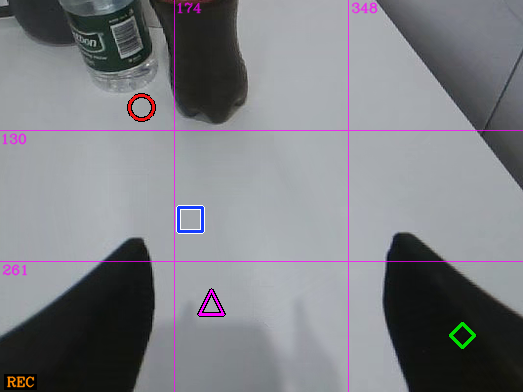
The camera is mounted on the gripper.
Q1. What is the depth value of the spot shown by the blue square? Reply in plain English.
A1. The distance between the camera and the spot shown by the blue square comes out to 12.7 inches.

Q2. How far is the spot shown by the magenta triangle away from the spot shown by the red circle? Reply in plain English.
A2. Straight-line distance, the spot shown by the magenta triangle to the spot shown by the red circle: 7.0 inches.

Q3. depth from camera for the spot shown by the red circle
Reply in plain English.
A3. The spot shown by the red circle has a depth from the camera of 15.1 inches.

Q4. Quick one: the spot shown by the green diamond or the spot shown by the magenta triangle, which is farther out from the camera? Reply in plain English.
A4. Of the spot shown by the magenta triangle and the spot shown by the green diamond, the camera is farther from the spot shown by the magenta triangle.

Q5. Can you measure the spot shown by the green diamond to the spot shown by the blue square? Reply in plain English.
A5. A straight line from the spot shown by the green diamond to the spot shown by the blue square would be 10.1 inches long.

